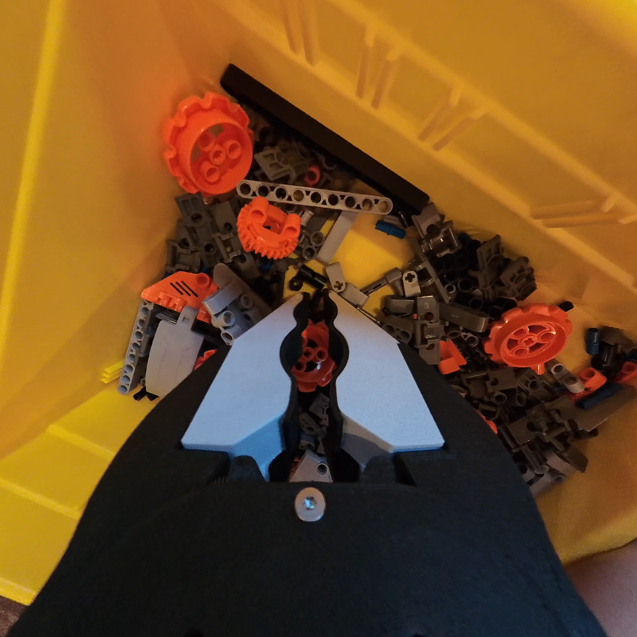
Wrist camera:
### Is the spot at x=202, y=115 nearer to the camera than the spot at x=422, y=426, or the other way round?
the spot at x=422, y=426

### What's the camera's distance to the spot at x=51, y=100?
6.9 cm

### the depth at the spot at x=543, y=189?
7.7 cm

